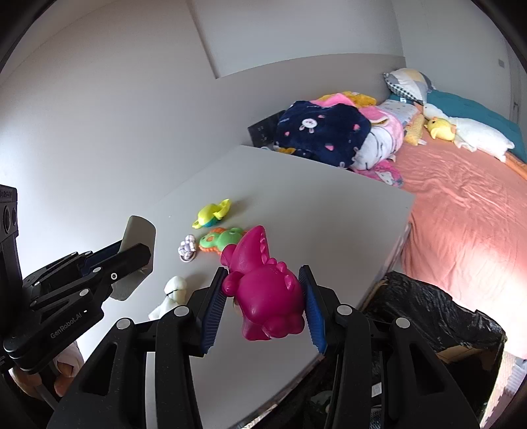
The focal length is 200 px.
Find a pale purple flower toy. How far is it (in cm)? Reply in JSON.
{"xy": [188, 249], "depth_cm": 30.3}
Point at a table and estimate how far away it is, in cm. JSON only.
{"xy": [312, 225], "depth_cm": 28.5}
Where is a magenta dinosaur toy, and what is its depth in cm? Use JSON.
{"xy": [263, 293], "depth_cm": 8.8}
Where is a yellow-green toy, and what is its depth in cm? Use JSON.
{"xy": [212, 213], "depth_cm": 32.4}
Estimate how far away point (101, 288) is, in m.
0.089
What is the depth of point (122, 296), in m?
0.140
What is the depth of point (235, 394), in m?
0.152
